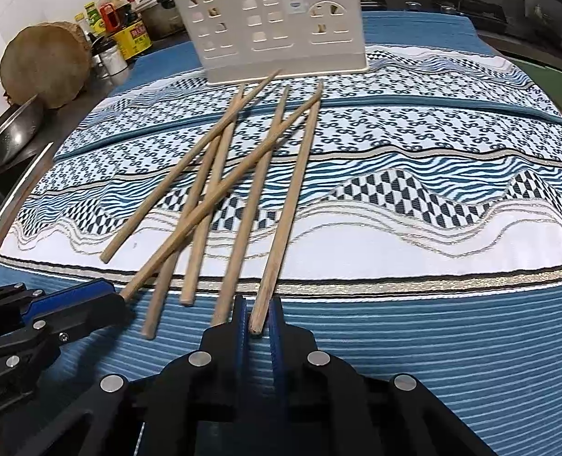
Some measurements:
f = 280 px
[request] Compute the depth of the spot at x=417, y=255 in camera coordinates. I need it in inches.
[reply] 5.4 in.
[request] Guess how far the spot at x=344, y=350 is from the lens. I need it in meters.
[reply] 0.117 m.
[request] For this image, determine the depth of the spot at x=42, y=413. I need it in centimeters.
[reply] 10.6 cm.
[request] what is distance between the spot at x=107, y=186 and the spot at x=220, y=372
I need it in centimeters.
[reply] 22.2 cm.
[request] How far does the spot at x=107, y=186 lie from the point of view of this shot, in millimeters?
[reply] 226 mm.
